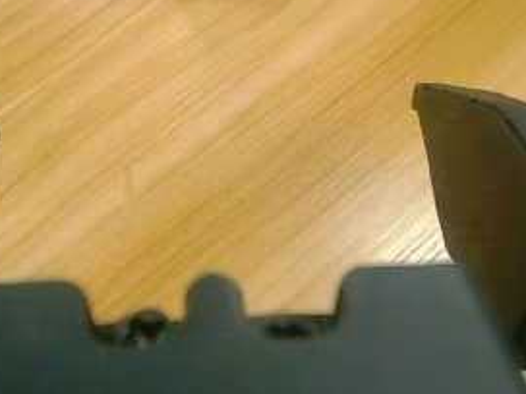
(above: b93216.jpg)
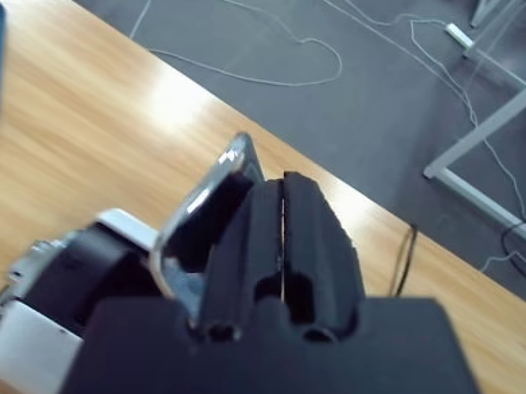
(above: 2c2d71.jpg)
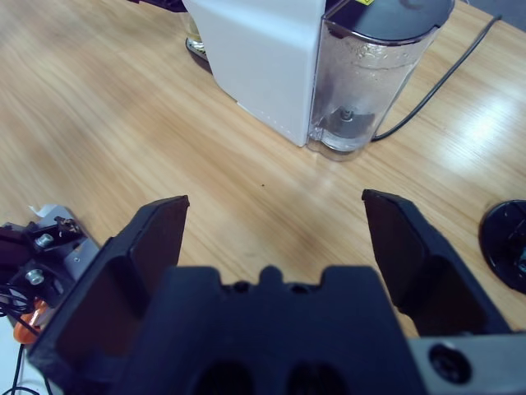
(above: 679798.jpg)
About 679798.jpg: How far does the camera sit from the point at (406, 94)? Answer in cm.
35.2 cm
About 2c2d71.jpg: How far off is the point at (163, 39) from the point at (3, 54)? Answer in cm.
128.2 cm
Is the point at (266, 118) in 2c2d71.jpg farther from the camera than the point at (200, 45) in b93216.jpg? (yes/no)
Yes
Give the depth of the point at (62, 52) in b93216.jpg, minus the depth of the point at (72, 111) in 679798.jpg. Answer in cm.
-5.1 cm
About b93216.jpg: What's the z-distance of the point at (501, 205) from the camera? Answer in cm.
9.7 cm
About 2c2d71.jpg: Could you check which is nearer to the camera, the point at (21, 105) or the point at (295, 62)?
The point at (21, 105)
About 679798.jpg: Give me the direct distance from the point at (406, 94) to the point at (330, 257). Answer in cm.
26.6 cm
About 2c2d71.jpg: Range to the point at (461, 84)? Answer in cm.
238.8 cm
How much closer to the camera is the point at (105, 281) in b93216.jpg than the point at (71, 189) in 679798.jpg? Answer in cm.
4.4 cm
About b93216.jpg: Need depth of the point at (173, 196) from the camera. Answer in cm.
30.7 cm
